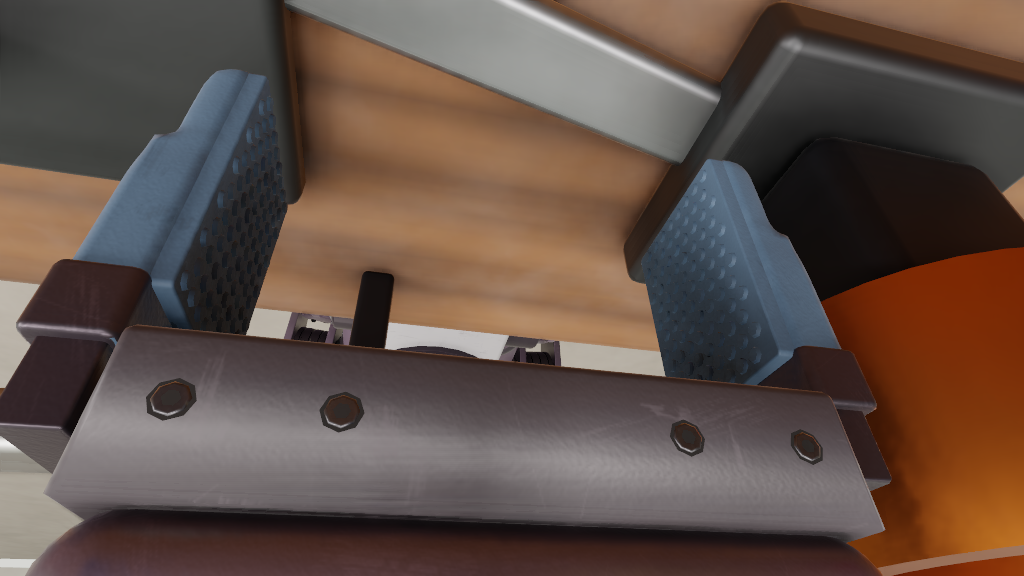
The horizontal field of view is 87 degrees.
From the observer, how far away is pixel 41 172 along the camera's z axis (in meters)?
0.216

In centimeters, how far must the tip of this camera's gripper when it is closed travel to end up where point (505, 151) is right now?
8.8

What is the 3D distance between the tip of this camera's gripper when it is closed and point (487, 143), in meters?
0.085

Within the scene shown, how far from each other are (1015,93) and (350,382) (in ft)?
0.711

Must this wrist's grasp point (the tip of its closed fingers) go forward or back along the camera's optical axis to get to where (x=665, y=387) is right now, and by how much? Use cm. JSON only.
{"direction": "back", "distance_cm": 5.5}

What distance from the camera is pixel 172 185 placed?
3.25 inches

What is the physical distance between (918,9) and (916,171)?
0.168ft

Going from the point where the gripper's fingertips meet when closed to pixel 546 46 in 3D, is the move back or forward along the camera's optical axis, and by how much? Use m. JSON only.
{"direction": "forward", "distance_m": 0.037}

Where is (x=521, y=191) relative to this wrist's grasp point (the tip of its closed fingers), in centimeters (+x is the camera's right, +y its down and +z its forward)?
(1.0, -1.6, 10.0)

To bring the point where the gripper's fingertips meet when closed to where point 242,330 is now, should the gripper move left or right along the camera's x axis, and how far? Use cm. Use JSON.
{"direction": "left", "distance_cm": 4.9}

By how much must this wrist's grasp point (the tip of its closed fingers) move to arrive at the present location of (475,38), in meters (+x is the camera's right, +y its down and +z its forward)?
(-0.006, -0.051, 0.035)

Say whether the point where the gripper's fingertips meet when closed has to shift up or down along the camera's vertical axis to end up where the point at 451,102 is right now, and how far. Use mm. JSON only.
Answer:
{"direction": "up", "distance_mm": 42}

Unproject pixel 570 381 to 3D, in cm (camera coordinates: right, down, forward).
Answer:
(0.8, 1.2, 7.1)

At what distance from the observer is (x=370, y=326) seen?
0.815 feet

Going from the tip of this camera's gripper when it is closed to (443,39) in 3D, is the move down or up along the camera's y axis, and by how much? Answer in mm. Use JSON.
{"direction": "up", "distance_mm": 51}

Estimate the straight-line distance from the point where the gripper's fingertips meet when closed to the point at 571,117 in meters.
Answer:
0.072

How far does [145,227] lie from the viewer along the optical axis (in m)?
0.077

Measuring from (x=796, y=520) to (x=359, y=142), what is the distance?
0.620 feet

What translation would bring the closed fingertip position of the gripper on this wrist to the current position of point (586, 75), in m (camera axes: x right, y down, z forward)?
(0.030, -0.044, 0.045)

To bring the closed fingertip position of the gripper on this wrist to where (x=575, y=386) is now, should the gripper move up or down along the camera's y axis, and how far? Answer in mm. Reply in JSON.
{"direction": "down", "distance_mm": 38}
